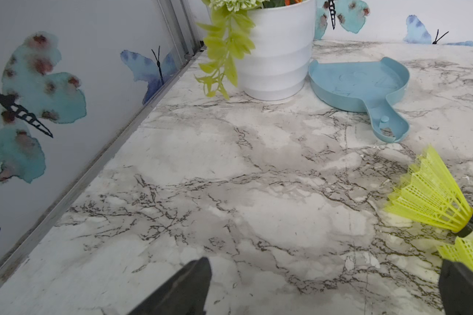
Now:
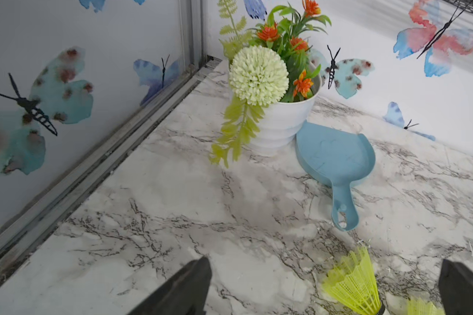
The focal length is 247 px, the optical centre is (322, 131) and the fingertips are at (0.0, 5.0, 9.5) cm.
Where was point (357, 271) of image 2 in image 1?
[425, 166]
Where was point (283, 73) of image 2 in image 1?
out of view
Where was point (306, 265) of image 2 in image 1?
[358, 195]
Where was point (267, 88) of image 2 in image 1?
out of view
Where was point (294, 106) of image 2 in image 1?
[289, 12]
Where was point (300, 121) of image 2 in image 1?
[305, 41]
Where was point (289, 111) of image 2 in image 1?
[285, 22]
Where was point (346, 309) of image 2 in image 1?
[426, 230]
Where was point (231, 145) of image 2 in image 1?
[222, 67]
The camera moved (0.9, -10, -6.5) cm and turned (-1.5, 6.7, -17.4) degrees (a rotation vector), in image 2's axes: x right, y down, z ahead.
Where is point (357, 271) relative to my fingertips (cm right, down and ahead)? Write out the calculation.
Same point in image 1: (425, 166)
Lens distortion: small, but non-square pixels can throw off triangulation
Estimated depth ≈ 26.3 cm
Right of the camera ≈ 3.7 cm
Down from the camera ≈ 14.0 cm
From the fingertips = (right, down, depth) − fingertips = (3.7, 14.0, 26.3) − (0.0, 5.0, 9.5) = (3.7, 9.0, 16.8) cm
Between the fingers? no
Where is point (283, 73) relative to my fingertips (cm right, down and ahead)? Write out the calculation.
Same point in image 1: out of view, so can't triangulate
Estimated depth ≈ 27.5 cm
Right of the camera ≈ -4.5 cm
Down from the camera ≈ -6.0 cm
From the fingertips = (right, down, depth) − fingertips = (-4.5, -6.0, 27.5) − (0.0, 5.0, 9.5) = (-4.5, -11.0, 18.0) cm
Between the fingers? no
